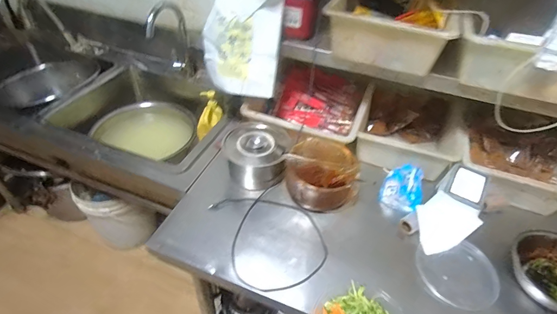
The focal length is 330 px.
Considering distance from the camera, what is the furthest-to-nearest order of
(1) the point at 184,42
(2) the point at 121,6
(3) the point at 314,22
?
1. (2) the point at 121,6
2. (1) the point at 184,42
3. (3) the point at 314,22

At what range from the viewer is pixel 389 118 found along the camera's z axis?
1089 millimetres

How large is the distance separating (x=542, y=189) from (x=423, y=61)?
450 millimetres

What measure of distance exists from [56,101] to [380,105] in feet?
3.76

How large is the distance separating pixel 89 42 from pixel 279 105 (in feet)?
3.32

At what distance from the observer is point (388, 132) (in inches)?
42.66

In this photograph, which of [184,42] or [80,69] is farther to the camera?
[80,69]

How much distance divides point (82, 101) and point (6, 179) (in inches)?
26.30

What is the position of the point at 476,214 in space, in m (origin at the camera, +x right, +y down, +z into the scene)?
(0.461, 0.133, 0.770)

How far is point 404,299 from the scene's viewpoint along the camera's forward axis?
749 mm

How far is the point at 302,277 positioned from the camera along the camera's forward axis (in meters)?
0.70

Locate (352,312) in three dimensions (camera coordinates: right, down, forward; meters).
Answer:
(0.127, 0.266, 0.565)

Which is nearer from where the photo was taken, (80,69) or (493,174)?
(493,174)

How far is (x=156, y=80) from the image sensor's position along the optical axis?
1.42 metres

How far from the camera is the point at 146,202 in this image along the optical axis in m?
1.64

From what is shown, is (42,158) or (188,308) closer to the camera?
(42,158)

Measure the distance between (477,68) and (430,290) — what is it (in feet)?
1.64

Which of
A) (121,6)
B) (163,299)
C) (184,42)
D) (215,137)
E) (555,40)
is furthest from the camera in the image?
(163,299)

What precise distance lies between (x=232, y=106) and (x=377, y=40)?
52.9 cm

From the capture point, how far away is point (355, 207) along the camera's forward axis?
860mm

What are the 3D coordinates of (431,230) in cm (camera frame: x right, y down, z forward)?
(35.9, 17.1, 77.4)

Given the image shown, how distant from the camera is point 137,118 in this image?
137.4 cm

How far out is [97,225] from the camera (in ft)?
6.08
